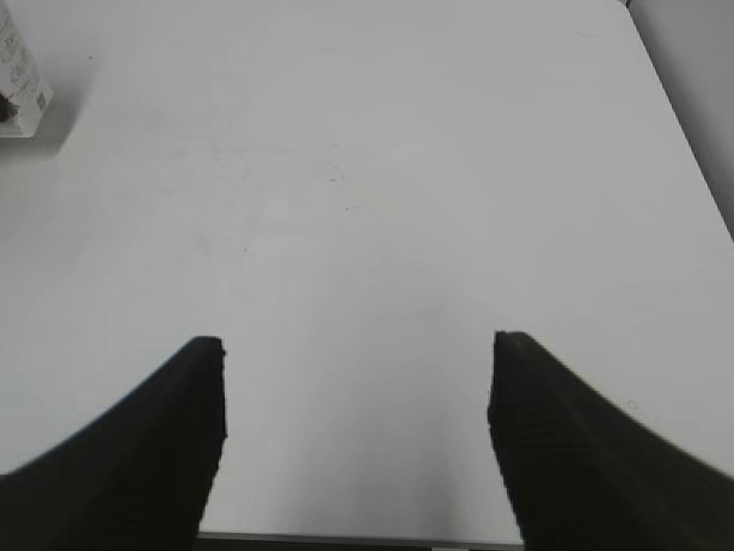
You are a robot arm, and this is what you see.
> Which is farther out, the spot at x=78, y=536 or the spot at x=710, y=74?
the spot at x=710, y=74
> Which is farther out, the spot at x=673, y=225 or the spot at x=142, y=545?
the spot at x=673, y=225
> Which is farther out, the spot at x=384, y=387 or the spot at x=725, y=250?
the spot at x=725, y=250
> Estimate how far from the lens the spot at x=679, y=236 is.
around 45 cm
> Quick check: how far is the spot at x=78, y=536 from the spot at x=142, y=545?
around 2 cm
